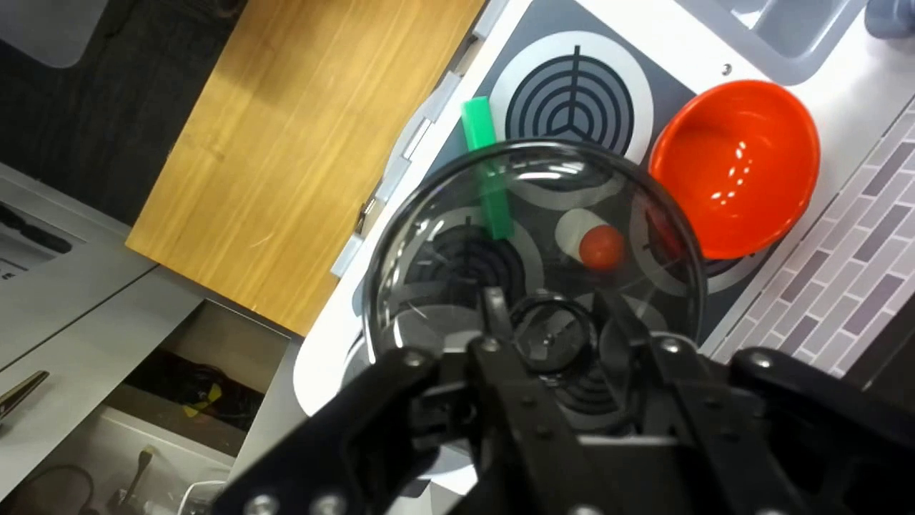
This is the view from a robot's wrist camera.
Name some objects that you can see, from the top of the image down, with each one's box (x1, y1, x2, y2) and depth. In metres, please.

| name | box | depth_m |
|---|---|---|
| red bowl | [649, 81, 820, 259] | 0.348 |
| green plastic block | [461, 97, 514, 240] | 0.330 |
| red ball | [579, 225, 625, 271] | 0.198 |

